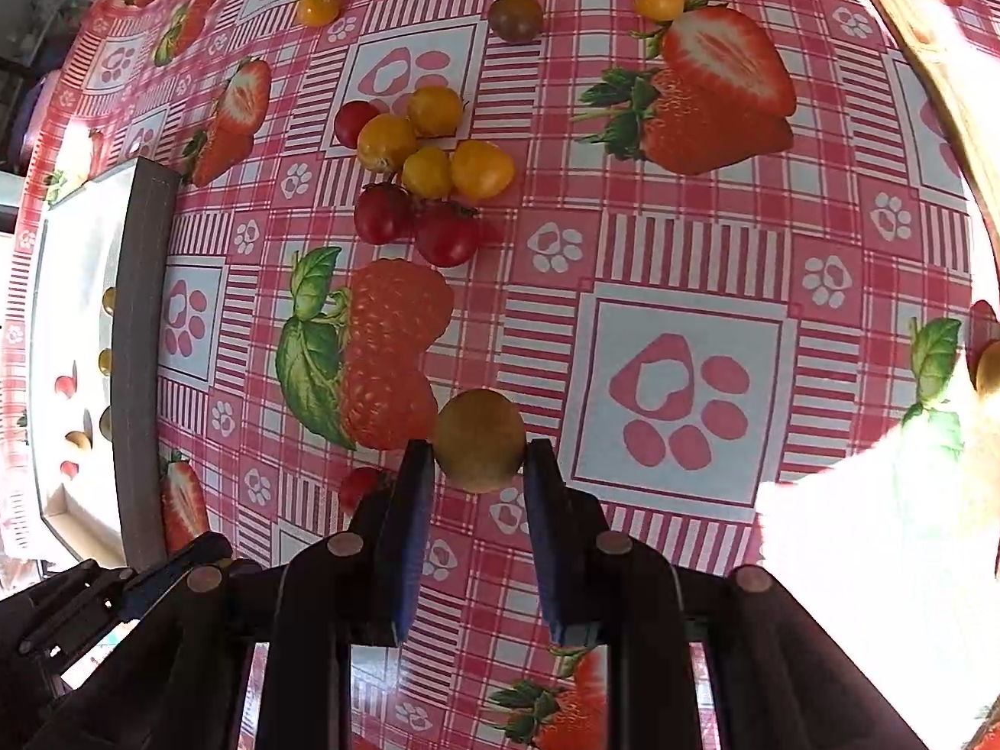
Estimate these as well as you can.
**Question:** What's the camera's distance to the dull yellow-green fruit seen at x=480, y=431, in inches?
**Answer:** Approx. 4.4 in.

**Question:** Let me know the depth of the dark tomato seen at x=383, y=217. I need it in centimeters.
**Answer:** Approx. 16.9 cm.

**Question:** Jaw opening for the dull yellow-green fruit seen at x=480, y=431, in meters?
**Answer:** Approx. 0.023 m.

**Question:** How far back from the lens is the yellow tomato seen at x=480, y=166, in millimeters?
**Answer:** Approx. 155 mm.

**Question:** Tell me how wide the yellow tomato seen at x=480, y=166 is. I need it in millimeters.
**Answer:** Approx. 22 mm.

